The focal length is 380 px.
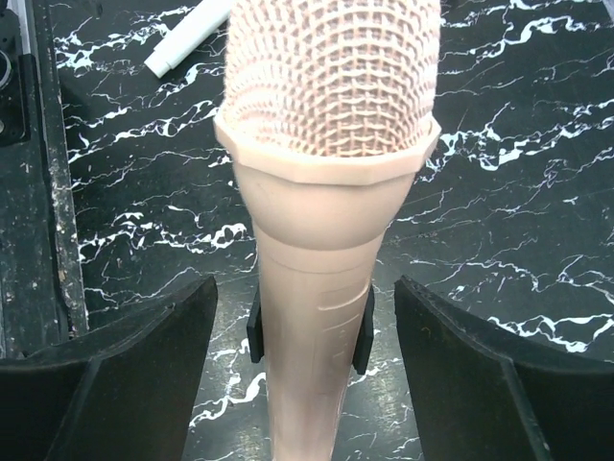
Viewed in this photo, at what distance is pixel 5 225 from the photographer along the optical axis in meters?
0.460

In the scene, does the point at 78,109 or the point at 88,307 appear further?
the point at 78,109

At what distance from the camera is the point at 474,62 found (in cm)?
46.2

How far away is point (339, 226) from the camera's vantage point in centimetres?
7.8

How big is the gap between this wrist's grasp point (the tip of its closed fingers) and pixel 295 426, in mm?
58

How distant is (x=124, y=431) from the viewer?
75mm

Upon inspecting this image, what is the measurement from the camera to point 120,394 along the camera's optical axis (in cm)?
7.3

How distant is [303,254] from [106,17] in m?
0.584

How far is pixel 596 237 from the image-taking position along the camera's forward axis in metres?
0.413

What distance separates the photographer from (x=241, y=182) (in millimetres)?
83

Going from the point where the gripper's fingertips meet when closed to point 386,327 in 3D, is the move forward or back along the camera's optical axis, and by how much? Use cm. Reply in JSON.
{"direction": "forward", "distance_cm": 25.9}

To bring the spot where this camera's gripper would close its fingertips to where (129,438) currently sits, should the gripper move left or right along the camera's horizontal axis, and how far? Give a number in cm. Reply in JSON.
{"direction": "left", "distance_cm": 3.5}

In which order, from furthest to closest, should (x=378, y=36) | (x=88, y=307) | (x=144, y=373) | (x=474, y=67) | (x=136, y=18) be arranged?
(x=136, y=18), (x=474, y=67), (x=88, y=307), (x=144, y=373), (x=378, y=36)

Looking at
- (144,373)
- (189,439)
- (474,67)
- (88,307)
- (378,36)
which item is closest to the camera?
(378,36)

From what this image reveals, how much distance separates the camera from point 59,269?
1.470 ft

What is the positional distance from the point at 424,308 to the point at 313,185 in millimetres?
61

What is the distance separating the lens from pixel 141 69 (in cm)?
48.8

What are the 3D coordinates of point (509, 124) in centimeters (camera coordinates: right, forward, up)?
(24.1, 44.4, 13.1)

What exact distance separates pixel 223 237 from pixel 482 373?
388 millimetres

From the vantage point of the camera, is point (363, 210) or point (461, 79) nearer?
point (363, 210)

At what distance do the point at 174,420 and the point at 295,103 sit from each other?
8.9 cm

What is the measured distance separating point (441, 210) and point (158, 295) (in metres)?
0.338

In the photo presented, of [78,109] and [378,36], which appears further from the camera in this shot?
[78,109]

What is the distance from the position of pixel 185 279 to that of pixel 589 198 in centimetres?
46.9

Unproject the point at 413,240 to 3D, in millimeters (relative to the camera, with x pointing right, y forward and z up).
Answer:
(120, 425, -7)

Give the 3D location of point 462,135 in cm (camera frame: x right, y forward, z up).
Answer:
(18.5, 44.5, 11.7)

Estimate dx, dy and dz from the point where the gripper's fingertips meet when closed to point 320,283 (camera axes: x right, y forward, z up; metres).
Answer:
(0.005, -0.055, 0.007)
